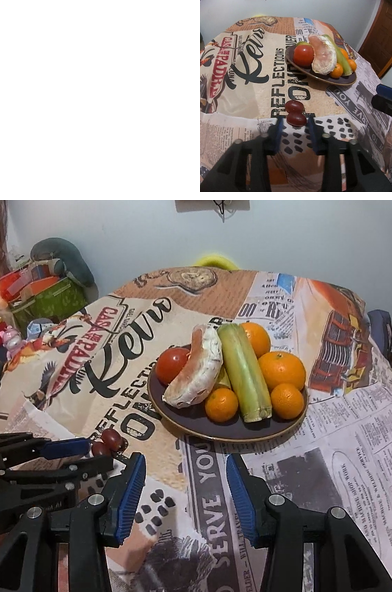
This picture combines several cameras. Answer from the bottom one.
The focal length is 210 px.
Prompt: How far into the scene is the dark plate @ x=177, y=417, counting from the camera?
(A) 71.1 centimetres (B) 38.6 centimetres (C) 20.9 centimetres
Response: C

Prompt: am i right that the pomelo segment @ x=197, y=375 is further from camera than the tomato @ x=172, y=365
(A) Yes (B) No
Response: B

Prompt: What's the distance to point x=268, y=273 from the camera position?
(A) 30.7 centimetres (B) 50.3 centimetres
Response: B

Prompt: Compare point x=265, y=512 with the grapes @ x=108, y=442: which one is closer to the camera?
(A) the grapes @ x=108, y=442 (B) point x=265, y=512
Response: B

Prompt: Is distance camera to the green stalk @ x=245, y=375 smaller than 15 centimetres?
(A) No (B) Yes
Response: A

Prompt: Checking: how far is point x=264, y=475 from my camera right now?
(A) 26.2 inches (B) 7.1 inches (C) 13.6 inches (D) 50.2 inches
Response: B

